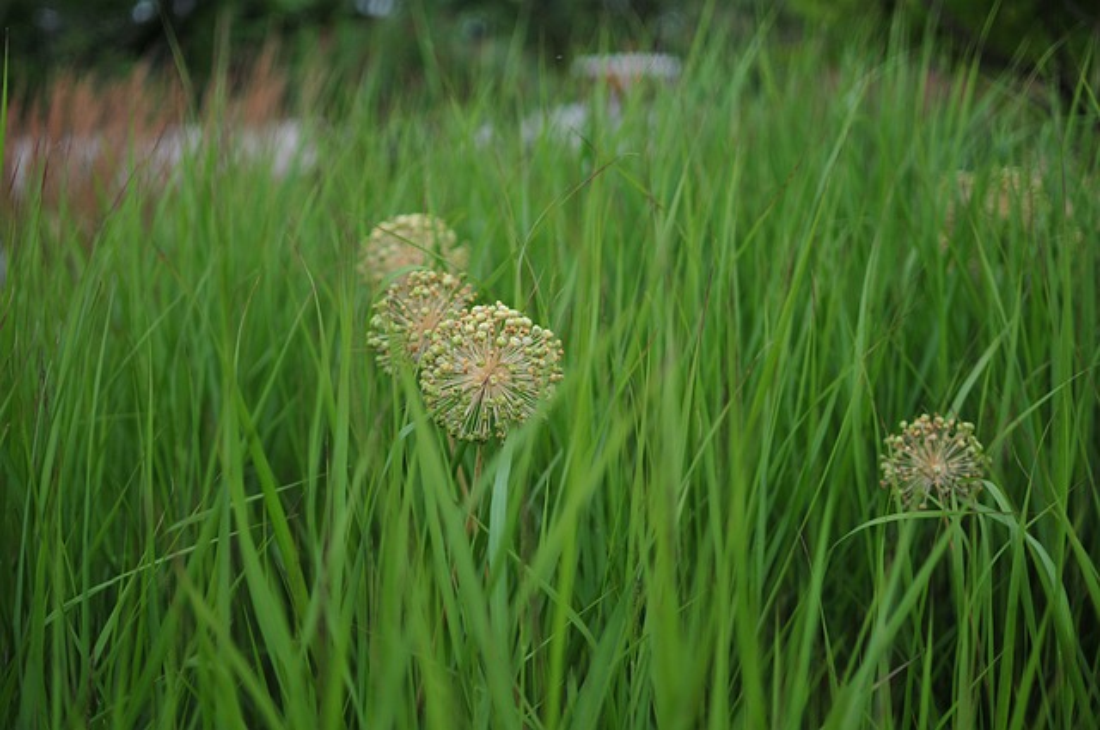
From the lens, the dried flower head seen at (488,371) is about thirty-two inches away.
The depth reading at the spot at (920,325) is forty-eight inches.
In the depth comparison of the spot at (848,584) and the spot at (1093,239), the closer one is the spot at (848,584).
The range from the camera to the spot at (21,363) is forty inches.
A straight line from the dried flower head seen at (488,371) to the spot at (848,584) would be thirteen inches long.
